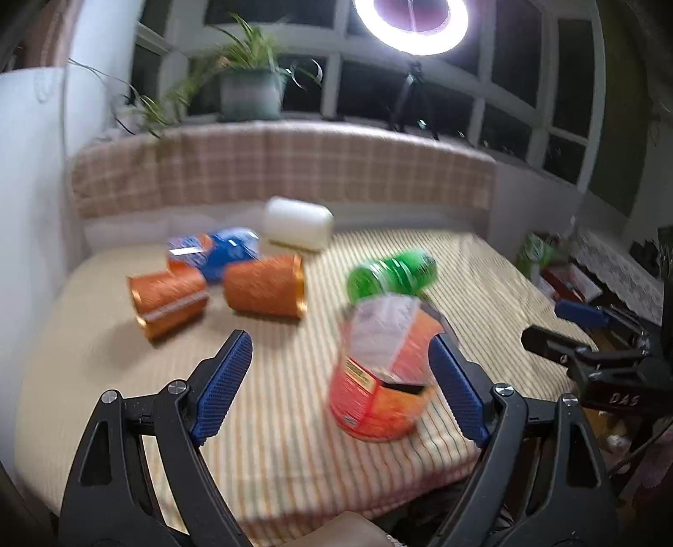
Q1. At what distance from the camera does point (304, 56) appear?
A1. 83.5 centimetres

Q2. How far does the camera sit from point (457, 114)?
A2. 116.4 centimetres

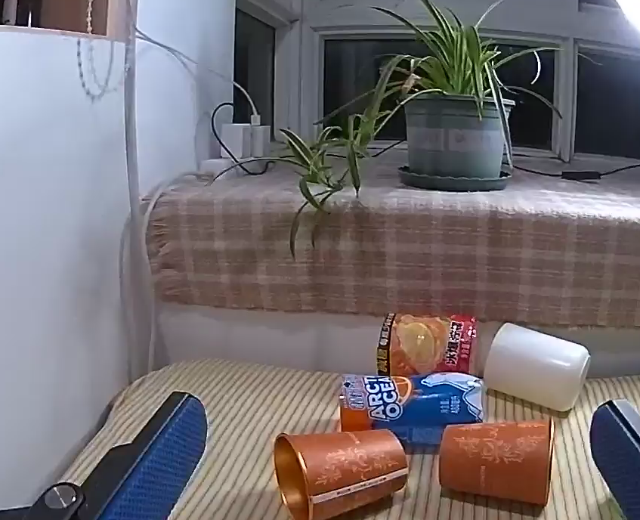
Q3. At what distance from the camera does point (296, 385) appear?
A3. 49.9 centimetres

Q4. How far does the camera sit from point (353, 150)?
A4. 43.1 centimetres

